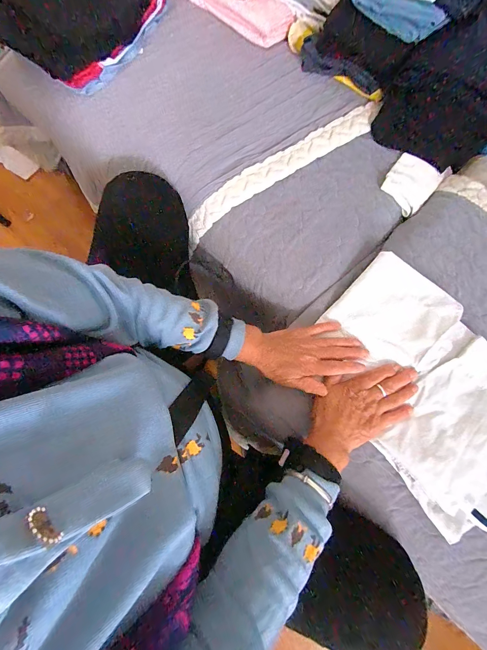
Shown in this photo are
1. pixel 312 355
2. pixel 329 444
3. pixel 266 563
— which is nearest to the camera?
pixel 266 563

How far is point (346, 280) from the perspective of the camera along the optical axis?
490mm

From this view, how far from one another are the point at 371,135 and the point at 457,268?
289mm

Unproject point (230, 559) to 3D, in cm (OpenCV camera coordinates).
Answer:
(-1.3, 23.8, 29.0)

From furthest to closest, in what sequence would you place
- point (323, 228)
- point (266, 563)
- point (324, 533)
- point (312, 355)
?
point (323, 228) > point (312, 355) > point (324, 533) > point (266, 563)

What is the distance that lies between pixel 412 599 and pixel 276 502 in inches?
9.00

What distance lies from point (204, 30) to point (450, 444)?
87.1cm

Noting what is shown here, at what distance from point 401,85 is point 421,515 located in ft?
2.307

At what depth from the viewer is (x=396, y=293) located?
453 mm

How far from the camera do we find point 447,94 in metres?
0.474

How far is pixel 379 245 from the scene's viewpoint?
517mm

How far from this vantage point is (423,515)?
408 millimetres

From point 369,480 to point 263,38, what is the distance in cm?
80.2

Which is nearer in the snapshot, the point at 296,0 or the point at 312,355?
the point at 312,355

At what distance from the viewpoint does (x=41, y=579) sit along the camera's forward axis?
5.17 inches

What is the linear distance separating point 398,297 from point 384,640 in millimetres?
437

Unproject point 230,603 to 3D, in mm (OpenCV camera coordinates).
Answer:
(-12, 252, 259)

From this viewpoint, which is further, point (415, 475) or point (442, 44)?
point (442, 44)

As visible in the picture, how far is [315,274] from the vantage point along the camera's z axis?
0.489 meters

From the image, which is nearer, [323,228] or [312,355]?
[312,355]

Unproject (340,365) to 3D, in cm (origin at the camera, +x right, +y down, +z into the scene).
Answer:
(14.5, 6.1, 42.8)

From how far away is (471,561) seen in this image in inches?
15.67

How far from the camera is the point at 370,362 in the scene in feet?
1.425
